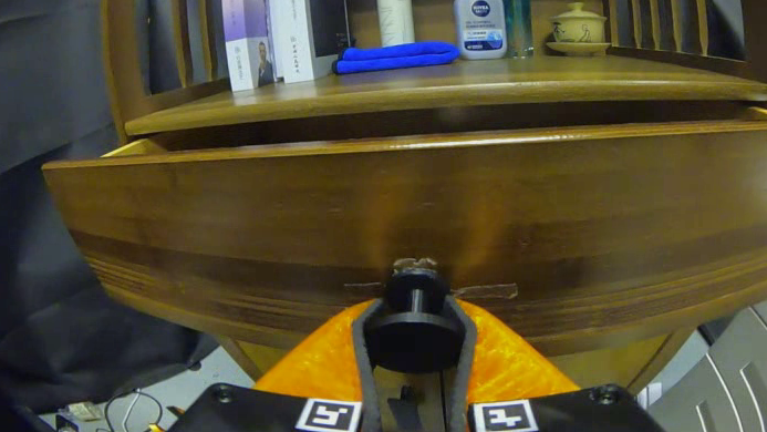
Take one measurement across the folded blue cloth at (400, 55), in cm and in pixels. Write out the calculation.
Real size ≈ 13.6 cm
Endpoints: (335, 62), (458, 50)
Size in the image = √((458 - 335)² + (62 - 50)²) = 124 px
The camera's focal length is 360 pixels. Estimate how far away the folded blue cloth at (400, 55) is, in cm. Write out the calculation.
Distance = focal length · real size / size in the image = 360 · 13.6 / 124 = 39.5 cm
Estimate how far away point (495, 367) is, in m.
0.09
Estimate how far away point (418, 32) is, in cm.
51.4
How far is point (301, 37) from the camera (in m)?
0.34
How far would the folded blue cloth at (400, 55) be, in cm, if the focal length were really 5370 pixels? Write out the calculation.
Distance = focal length · real size / size in the image = 5370 · 13.6 / 124 = 589.0 cm
